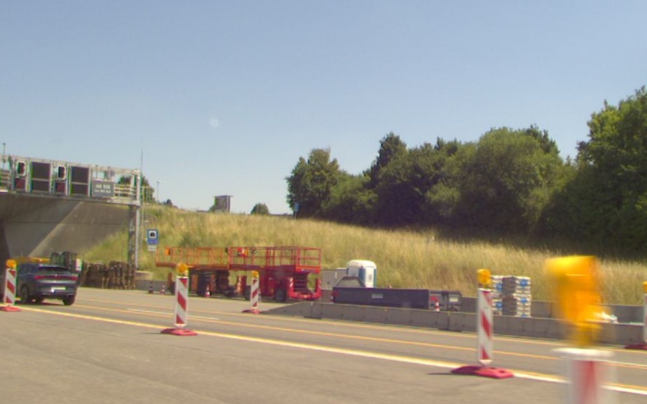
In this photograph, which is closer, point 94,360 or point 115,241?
point 94,360

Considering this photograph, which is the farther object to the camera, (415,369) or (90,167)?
(90,167)

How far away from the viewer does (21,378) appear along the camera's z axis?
32.6ft

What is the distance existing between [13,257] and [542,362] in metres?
72.2

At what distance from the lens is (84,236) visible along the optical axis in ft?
250

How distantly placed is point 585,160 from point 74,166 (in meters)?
39.1

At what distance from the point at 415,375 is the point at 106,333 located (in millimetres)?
8479

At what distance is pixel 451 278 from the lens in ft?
133

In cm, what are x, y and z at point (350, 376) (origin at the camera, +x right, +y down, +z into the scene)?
(40, 243, 1070)

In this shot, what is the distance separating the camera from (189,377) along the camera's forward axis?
33.6ft

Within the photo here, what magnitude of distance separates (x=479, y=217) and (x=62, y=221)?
4181 centimetres

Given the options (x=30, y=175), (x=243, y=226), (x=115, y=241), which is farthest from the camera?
(x=115, y=241)

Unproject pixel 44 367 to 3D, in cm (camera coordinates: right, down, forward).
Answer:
(-399, 230, 1101)

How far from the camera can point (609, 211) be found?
50.5 meters

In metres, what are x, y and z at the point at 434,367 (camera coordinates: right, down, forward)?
(1.83, 2.63, 12.09)

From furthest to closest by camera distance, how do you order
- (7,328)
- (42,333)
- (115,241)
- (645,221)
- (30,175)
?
(115,241)
(30,175)
(645,221)
(7,328)
(42,333)

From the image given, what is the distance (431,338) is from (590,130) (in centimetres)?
4136

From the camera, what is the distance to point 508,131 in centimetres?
6513

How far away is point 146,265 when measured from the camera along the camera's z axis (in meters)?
62.9

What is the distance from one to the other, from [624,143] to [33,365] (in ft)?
152

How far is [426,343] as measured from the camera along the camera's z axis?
1709 centimetres

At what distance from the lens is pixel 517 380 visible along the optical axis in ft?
35.1
